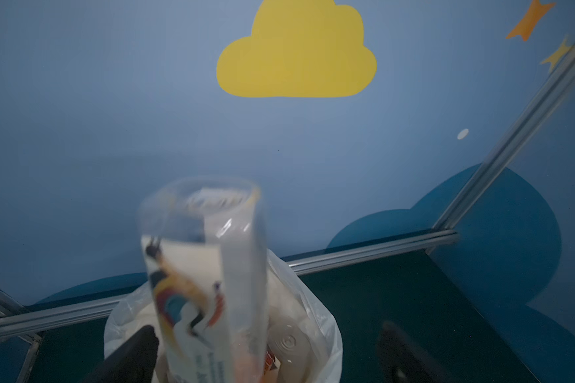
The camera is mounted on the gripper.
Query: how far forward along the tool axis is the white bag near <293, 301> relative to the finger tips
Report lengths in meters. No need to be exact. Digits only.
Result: 0.15
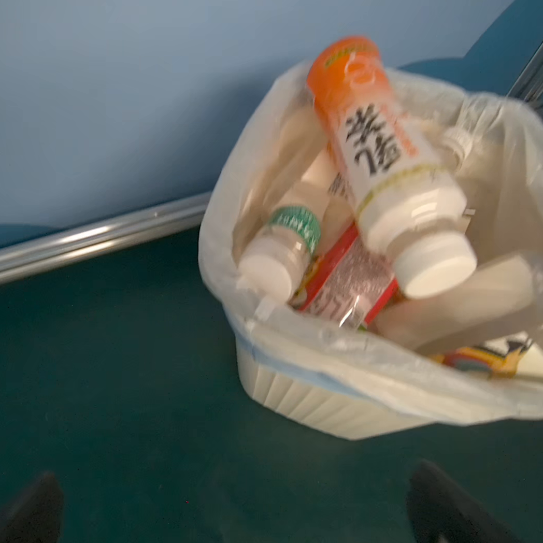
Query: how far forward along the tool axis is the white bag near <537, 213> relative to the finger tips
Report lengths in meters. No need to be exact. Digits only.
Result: 0.18
